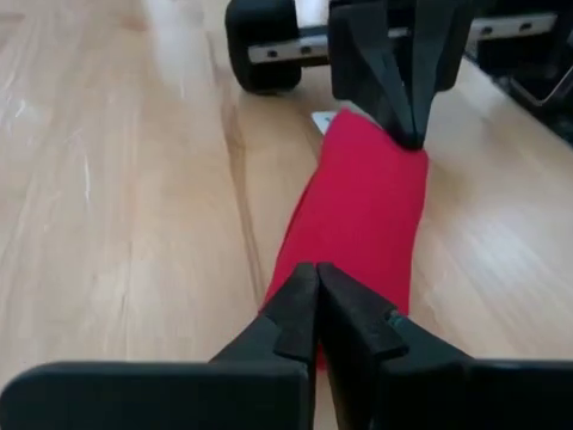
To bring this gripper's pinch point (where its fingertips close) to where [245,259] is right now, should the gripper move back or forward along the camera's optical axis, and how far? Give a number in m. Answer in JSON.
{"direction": "forward", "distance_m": 0.059}

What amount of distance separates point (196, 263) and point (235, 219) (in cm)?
3.1

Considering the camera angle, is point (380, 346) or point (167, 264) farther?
point (167, 264)

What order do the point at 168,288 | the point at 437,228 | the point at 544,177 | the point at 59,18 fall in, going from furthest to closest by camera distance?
the point at 59,18
the point at 544,177
the point at 437,228
the point at 168,288

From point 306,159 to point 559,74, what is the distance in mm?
209

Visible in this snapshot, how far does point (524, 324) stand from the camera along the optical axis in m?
0.164

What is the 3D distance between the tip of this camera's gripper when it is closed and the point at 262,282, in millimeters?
54

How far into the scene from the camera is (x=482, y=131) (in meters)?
0.281

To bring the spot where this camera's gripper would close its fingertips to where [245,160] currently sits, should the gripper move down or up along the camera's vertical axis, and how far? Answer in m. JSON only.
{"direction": "up", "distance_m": 0.051}

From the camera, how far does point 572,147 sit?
285mm

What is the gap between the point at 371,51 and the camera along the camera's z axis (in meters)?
0.209

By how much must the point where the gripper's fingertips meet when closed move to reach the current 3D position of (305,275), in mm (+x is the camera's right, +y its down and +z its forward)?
(-3, -6, -15)

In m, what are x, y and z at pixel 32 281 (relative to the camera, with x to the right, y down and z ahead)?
(-0.098, 0.025, 0.145)

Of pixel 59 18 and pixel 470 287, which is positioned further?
pixel 59 18

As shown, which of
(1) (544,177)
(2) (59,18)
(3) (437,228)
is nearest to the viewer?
(3) (437,228)

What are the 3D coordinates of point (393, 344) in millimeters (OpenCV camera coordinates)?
(17, 21, 62)

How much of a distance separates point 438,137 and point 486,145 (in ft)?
0.113

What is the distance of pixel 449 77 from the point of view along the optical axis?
0.236 meters

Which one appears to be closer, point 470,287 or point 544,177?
point 470,287

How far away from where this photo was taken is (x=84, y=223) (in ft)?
0.550

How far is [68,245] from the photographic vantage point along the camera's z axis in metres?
0.159

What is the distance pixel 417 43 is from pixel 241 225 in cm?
13.3

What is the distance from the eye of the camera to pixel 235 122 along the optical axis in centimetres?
24.4

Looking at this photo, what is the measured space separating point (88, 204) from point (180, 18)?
24.7cm

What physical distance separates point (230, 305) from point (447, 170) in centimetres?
16.1

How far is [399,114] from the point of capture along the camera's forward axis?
18.0 centimetres

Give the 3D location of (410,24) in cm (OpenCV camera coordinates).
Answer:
(6.8, -10.5, 21.4)
